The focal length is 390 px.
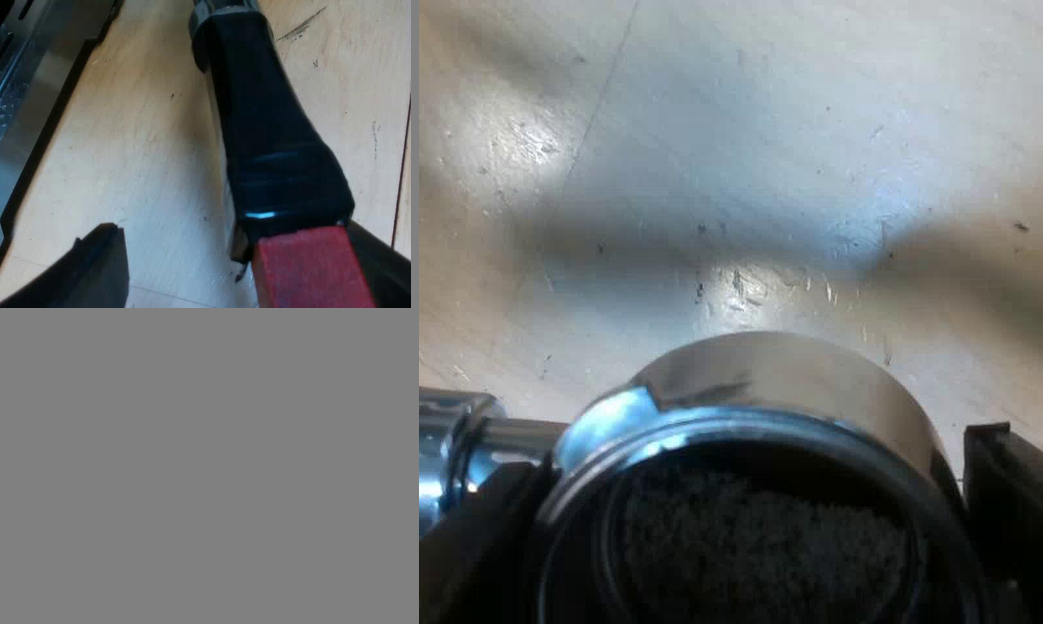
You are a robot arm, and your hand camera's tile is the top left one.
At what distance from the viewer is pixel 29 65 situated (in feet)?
0.886

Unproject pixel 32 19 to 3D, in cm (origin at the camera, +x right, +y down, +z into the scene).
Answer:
(-12.8, -10.5, 28.2)

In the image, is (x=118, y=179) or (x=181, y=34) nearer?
(x=118, y=179)

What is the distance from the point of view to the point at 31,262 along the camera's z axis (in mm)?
269

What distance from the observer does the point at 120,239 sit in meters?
0.114

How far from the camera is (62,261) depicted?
9.2 centimetres

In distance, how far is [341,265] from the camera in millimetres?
81

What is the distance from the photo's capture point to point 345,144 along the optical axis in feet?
0.920

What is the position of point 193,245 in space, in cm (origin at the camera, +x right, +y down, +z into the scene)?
(-1.1, 5.4, 26.2)

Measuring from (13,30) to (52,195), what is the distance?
12.1cm

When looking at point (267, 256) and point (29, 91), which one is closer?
point (267, 256)

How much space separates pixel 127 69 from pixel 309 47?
15.1 cm

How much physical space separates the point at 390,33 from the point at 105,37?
0.238 m

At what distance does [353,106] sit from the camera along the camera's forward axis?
0.292m

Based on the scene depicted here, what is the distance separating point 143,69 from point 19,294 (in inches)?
10.59

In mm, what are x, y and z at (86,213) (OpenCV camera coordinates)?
(-89, 35, 279)

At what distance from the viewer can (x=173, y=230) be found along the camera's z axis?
26.8 cm

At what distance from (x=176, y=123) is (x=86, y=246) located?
0.687 feet

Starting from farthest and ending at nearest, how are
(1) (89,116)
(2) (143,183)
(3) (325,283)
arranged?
(1) (89,116) → (2) (143,183) → (3) (325,283)

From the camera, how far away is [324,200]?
83 millimetres

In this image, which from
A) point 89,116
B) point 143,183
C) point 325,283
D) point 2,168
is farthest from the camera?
point 89,116

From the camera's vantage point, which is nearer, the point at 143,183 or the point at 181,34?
the point at 143,183

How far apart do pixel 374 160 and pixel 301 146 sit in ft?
0.674
